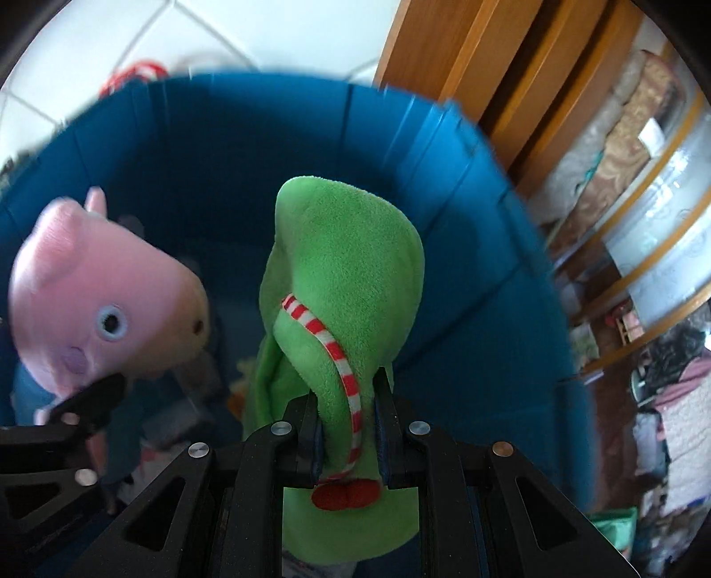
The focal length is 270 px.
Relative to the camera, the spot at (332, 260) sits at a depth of 0.095 m.
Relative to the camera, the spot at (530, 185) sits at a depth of 0.539 m.
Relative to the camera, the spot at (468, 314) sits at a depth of 0.158 m.
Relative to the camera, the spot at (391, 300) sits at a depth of 0.098 m.
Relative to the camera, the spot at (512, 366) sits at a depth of 0.115 m.
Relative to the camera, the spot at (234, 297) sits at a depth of 0.368 m.
